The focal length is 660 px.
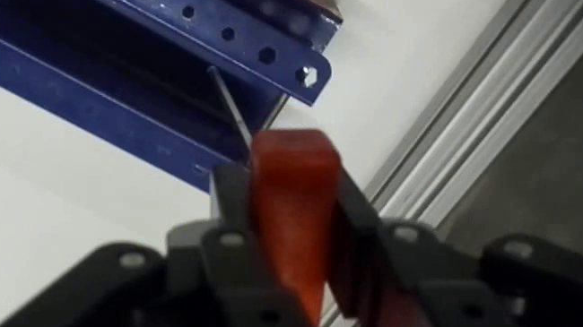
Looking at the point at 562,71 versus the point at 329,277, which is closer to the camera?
the point at 329,277

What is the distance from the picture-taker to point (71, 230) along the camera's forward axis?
41.0cm

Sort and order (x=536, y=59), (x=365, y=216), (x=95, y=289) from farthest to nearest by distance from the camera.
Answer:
(x=536, y=59), (x=365, y=216), (x=95, y=289)

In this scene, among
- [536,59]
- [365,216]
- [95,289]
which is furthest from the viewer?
[536,59]

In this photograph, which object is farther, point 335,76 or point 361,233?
point 335,76

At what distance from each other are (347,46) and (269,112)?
0.054 metres

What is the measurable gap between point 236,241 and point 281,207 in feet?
0.079

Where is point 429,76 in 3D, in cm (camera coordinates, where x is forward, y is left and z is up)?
(37.3, -7.3, 4.7)

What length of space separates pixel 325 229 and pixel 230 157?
17.8 cm

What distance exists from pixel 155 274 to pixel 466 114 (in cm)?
28.5

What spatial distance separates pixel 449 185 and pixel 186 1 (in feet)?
0.606

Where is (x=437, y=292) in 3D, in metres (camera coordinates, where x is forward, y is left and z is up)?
(0.108, -0.023, -0.021)

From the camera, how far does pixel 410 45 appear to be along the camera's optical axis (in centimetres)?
36.4

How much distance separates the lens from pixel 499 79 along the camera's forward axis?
36.4 cm

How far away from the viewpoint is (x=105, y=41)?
0.346m

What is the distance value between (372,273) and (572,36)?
0.266 metres

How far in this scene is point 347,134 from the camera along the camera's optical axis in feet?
1.261

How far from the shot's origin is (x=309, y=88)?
0.326 meters

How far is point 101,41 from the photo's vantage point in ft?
1.134

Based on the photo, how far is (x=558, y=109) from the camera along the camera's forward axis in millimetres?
372

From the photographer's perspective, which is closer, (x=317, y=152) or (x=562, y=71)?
(x=317, y=152)

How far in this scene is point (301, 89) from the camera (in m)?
0.325

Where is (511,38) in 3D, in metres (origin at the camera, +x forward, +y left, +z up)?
(0.355, -0.109, 0.062)
